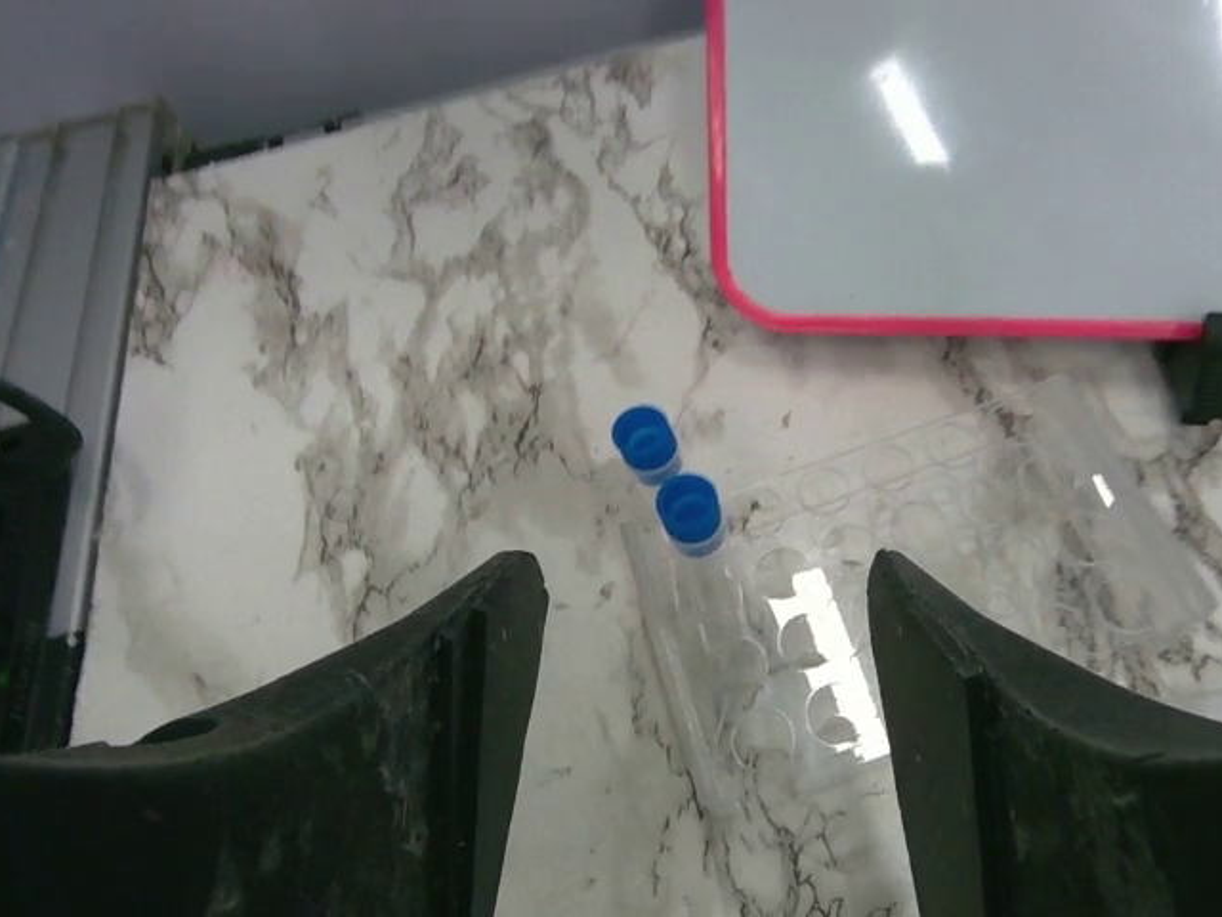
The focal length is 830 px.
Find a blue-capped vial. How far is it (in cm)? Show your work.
Position in the image: (646, 438)
Endpoints: (630, 410), (665, 480)
Size in pixels = √((665 − 630)² + (480 − 410)²) = 78 px
Physical size ≈ 1.7 cm
Distance = focal length × physical size ÷ size in pixels = 830 × 1.7 ÷ 78 = 18.1 cm
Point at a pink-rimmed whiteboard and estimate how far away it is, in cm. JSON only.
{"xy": [1011, 167], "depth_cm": 24.5}
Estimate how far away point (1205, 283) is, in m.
0.244
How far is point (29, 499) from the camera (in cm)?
28.6
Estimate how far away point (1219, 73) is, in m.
0.228
